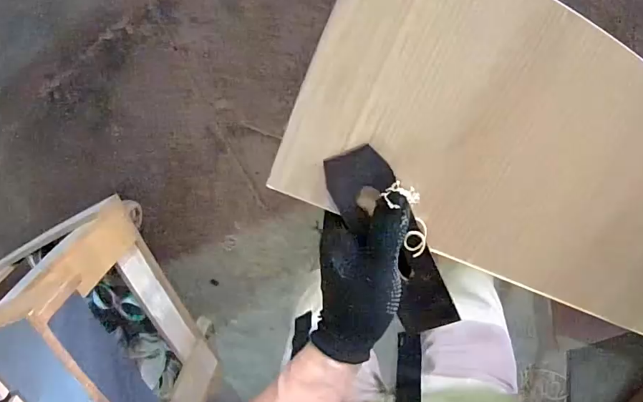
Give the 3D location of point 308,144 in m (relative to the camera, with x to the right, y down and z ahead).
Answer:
(-0.009, -0.041, 0.319)

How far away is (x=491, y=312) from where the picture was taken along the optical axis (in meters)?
0.62

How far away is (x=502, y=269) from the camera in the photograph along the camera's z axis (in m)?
0.34

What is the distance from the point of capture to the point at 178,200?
51.35 inches

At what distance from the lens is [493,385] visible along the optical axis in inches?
20.16

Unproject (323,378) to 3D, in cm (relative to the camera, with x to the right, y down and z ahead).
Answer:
(-0.1, 14.3, 33.6)

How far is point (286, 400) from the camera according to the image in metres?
0.33

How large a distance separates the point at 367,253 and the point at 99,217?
88.7 centimetres

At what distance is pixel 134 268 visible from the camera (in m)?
1.10

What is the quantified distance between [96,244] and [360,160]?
90.1 cm

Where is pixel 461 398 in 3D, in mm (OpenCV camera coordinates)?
(170, 244, 489)

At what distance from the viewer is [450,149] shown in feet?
1.02

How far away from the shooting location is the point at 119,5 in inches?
42.26

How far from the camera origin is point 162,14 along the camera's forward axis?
107.6cm
